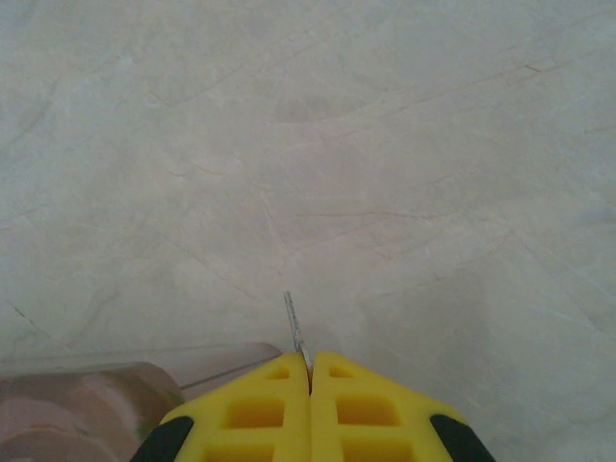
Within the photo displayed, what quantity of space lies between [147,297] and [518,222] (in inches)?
6.49

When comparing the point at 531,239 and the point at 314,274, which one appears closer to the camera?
the point at 531,239

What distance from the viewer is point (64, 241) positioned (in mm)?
207

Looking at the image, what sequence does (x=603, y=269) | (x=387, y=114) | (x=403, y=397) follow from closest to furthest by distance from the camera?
(x=403, y=397)
(x=603, y=269)
(x=387, y=114)

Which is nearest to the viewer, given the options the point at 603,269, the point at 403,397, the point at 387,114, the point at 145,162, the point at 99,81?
the point at 403,397

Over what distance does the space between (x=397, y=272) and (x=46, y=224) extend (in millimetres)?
195

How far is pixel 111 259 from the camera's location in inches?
7.67

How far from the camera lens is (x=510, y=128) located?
14.2cm

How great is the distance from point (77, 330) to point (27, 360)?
0.037 meters

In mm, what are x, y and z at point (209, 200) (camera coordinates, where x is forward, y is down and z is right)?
(182, -15, -45)

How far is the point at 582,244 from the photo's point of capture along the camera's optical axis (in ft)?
0.421

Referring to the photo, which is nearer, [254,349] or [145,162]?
[254,349]

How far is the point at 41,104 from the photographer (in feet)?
0.759

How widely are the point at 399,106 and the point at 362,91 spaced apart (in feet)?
0.059

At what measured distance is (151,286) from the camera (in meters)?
0.184

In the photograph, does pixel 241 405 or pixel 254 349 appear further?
pixel 254 349

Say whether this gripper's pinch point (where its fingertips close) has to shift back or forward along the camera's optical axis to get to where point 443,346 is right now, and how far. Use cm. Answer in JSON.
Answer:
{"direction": "forward", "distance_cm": 4.5}

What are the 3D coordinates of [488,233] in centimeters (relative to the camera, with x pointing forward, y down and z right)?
(13.9, 0.0, 6.8)

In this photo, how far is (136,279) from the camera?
0.188 m

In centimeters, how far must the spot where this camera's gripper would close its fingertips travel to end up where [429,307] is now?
6.7

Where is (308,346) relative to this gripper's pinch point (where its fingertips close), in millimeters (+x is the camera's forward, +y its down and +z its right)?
(62, 12, 1)

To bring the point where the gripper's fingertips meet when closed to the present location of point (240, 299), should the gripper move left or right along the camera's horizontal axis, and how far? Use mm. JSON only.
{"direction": "left", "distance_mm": 30}

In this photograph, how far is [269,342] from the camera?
16.0cm

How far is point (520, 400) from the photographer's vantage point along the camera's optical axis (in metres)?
0.127

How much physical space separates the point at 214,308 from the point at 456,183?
0.381 feet

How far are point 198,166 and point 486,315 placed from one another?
0.142 meters

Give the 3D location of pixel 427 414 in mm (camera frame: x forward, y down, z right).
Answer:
(64, 31, 21)
